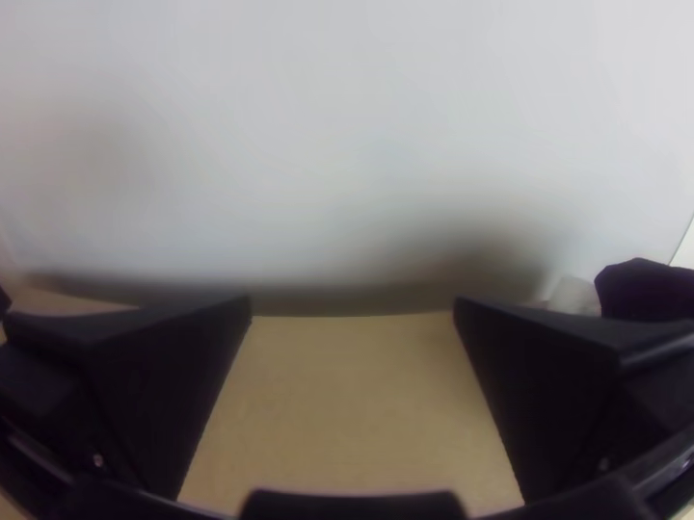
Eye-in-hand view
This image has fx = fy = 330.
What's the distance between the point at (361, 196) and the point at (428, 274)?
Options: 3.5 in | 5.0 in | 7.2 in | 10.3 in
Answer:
7.2 in
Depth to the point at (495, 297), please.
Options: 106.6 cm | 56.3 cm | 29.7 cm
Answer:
56.3 cm
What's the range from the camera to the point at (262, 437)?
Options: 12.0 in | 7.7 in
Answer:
12.0 in
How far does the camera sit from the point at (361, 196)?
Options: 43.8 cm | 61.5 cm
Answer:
43.8 cm
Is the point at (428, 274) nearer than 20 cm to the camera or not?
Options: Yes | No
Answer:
No
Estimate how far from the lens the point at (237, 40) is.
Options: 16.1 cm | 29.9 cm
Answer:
29.9 cm
